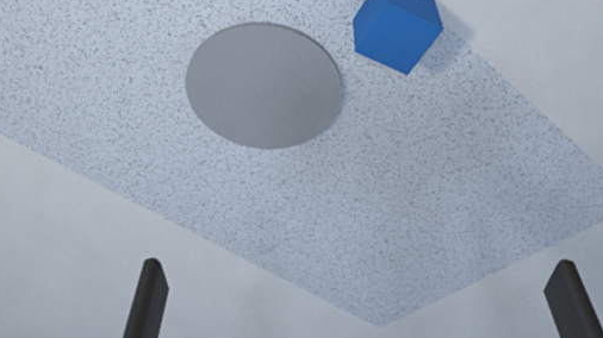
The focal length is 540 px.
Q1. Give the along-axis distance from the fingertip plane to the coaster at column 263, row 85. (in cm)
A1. Approx. 19.3cm.

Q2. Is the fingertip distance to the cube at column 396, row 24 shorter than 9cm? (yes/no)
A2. No

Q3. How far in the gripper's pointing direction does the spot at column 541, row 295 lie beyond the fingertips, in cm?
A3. 19.3cm ahead.

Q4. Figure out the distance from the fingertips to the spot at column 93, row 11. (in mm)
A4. Approximately 245mm.

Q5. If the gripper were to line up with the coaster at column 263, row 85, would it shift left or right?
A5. It's left for the coaster at column 263, row 85.

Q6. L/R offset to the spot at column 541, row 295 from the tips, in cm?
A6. Roughly 20.4cm to the right for the spot at column 541, row 295.

